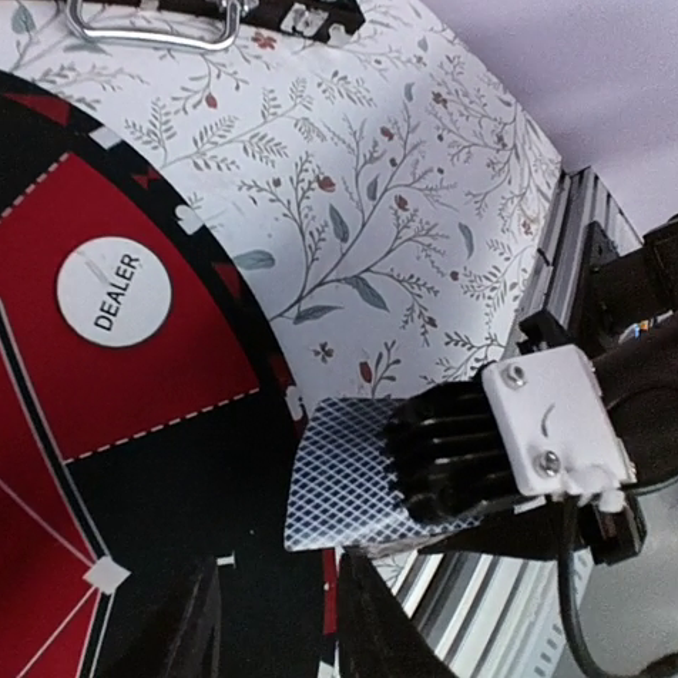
To get the white dealer disc straight ahead of the gripper, up or down in its camera view? Answer: The gripper should go up.
Would the gripper have to move left or right to meet the white dealer disc? Answer: Left, that's it.
